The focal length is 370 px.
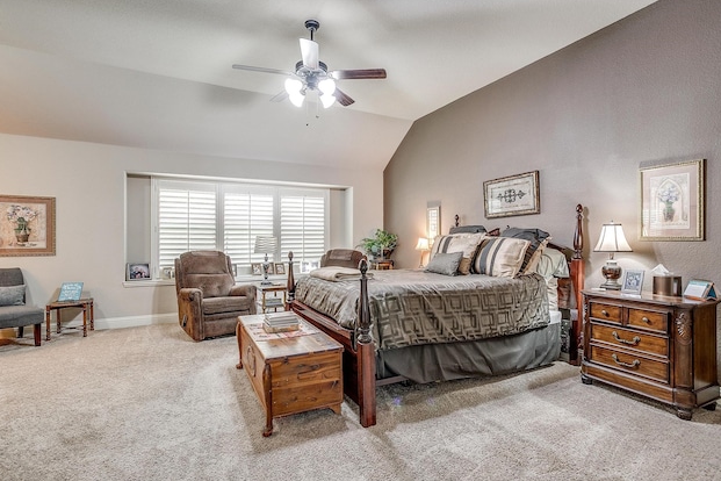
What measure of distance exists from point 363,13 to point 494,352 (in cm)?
313

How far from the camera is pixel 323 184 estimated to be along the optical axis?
262 inches

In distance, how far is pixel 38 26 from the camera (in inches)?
130

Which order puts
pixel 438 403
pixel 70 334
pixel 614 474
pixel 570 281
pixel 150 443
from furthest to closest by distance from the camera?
pixel 70 334 > pixel 570 281 > pixel 438 403 > pixel 150 443 > pixel 614 474

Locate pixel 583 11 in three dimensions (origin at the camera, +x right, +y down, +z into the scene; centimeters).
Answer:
(195, -201, 320)

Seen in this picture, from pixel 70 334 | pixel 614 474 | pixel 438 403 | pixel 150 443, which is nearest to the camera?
pixel 614 474

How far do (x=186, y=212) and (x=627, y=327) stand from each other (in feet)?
19.1

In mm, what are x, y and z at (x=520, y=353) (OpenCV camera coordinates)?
(1464, 1034, 3340)

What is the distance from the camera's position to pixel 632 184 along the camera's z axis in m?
3.31

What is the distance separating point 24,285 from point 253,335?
3.95m

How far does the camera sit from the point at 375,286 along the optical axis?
9.54ft

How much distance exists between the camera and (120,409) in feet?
8.88

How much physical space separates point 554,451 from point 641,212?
7.53ft

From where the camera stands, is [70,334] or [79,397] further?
[70,334]

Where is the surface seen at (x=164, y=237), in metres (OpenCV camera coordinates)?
(-3.04, -0.05, 5.69)

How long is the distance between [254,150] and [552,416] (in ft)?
17.2

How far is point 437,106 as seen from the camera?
18.2ft

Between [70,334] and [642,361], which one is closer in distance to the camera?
[642,361]

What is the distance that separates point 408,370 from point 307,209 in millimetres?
4472

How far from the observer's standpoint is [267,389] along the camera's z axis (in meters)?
2.28

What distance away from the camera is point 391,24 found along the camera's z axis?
3.30 metres

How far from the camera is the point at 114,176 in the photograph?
5217 mm

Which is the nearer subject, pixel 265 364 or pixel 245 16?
pixel 265 364
